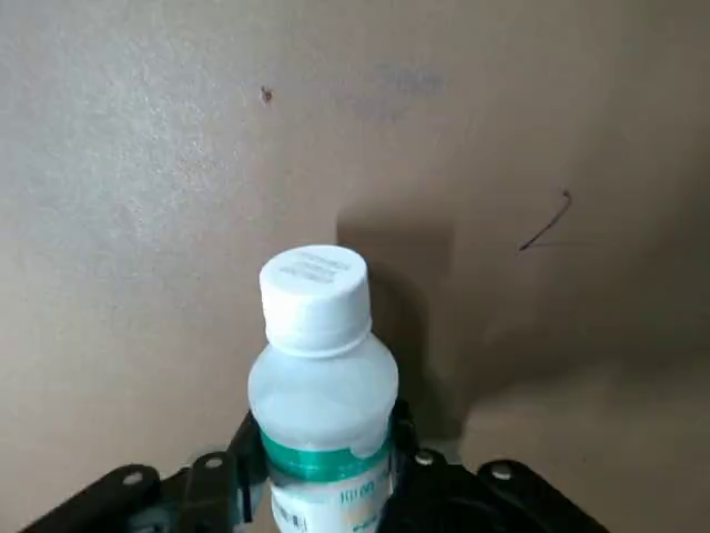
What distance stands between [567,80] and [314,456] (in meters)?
0.113

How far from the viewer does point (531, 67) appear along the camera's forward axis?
0.101 m

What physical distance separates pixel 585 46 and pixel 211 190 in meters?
0.107

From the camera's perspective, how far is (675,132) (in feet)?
0.337

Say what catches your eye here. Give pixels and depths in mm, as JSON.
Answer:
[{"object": "disinfectant", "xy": [322, 376], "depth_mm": 112}]

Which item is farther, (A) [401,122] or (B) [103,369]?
(B) [103,369]

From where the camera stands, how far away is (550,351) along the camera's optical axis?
139 mm

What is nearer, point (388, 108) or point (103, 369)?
point (388, 108)

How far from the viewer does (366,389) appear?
11.4 centimetres

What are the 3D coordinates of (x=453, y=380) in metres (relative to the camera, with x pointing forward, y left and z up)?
(0.152, -0.034, -0.040)

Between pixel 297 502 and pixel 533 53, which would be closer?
pixel 533 53

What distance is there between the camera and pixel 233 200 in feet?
0.438

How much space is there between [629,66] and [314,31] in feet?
0.245

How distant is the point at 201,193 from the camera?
0.441ft

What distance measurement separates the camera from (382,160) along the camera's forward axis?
4.68 inches

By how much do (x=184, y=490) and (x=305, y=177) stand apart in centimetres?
8.6

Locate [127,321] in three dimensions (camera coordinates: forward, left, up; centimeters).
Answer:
(16.8, 9.0, -2.1)

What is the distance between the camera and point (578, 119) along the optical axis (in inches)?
4.13
